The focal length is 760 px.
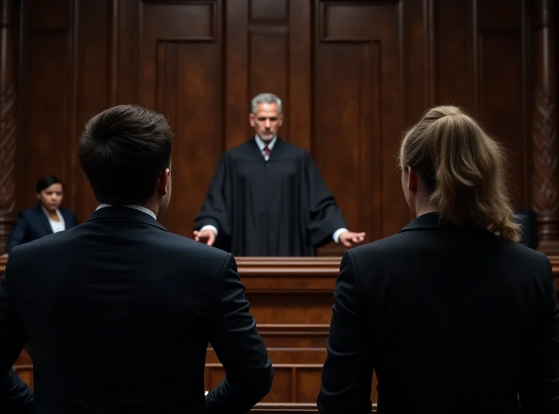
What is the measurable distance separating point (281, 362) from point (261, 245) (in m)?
2.23

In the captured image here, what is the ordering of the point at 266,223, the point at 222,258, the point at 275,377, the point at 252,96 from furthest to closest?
the point at 252,96, the point at 266,223, the point at 275,377, the point at 222,258

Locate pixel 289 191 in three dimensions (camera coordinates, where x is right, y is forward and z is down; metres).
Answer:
(0.08, 5.68, -0.12)

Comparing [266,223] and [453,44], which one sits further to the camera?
[453,44]

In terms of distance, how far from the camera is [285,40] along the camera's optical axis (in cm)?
676

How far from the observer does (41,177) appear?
264 inches

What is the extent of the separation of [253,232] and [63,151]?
2184 mm

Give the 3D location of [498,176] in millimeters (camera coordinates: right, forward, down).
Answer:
(424, 1471, -59)

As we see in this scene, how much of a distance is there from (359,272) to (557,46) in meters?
5.92

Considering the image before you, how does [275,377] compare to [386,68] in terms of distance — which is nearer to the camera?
[275,377]

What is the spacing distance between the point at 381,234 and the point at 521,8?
7.75 feet

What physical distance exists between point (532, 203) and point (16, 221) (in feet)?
14.7

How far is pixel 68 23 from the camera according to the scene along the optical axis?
6.78m

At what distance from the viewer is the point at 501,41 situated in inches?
266

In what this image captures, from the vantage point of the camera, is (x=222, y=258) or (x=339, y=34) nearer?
(x=222, y=258)

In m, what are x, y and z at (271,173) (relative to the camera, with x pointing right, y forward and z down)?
(-0.06, 5.70, -0.25)

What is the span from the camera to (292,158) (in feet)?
18.8

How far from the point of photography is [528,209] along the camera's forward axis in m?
6.63

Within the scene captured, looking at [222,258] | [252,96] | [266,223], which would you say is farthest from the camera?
[252,96]

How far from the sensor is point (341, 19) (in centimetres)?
685

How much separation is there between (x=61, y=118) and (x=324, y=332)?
418 centimetres

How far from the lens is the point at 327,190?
552 centimetres

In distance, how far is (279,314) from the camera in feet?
11.6
